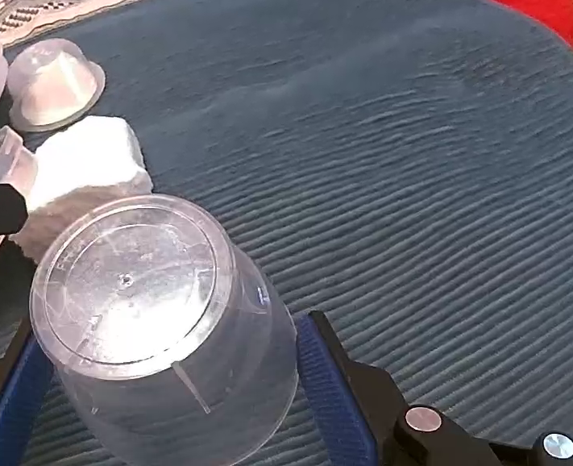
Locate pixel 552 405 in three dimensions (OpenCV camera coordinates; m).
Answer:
(0.088, 0.055, 0.137)

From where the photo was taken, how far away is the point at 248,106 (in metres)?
0.258

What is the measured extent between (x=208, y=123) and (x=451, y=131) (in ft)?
0.404

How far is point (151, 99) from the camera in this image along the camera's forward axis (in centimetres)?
27.6

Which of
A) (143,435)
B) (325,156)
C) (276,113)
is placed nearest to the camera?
(143,435)

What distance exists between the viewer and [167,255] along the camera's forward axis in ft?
0.309

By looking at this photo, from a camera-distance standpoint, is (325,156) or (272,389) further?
(325,156)

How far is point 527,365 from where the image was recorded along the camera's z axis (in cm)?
14.6

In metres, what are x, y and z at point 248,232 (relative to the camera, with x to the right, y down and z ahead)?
(-0.014, 0.000, 0.190)

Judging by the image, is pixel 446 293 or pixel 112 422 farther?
pixel 446 293

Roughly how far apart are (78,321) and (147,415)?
24 mm

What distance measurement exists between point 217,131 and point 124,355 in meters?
0.175

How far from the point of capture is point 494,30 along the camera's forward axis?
27.8 centimetres

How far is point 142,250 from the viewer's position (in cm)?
9.5

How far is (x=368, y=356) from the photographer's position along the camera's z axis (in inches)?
6.06

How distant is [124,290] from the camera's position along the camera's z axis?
9.2 cm

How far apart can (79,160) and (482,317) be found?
16.3cm

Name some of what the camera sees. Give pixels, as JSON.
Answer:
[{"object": "clear cup", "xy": [164, 343]}]
